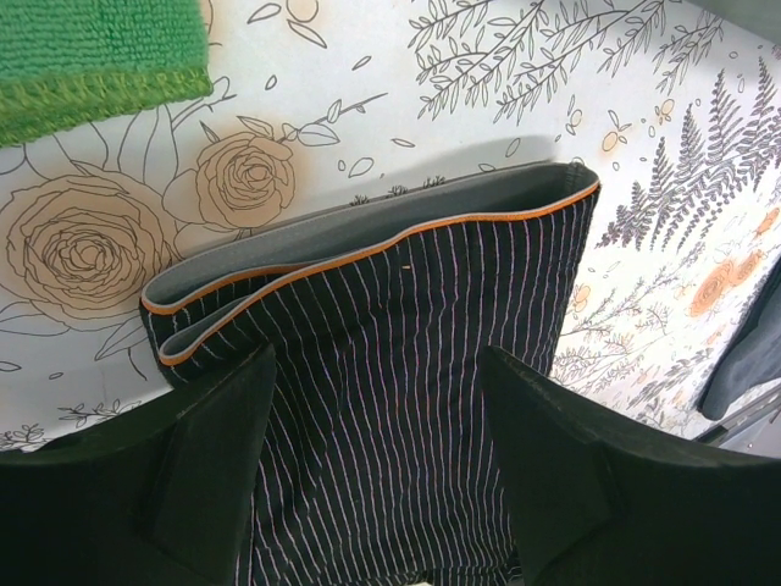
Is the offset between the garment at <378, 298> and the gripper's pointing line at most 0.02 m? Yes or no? yes
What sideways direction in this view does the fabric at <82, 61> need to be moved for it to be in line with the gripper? right
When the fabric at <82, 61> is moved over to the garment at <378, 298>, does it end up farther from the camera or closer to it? farther
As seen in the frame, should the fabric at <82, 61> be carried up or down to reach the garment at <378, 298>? down
